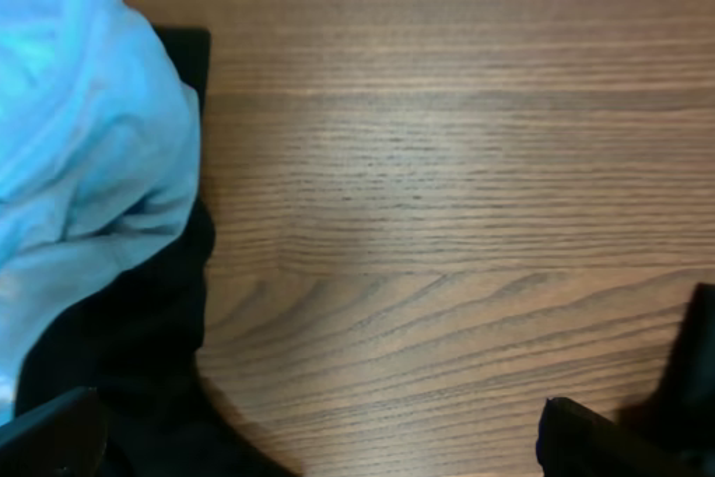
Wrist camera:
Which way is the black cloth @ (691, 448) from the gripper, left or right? right
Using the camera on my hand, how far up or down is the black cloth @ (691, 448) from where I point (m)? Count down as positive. 0.118
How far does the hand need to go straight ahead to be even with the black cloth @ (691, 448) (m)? 0.092
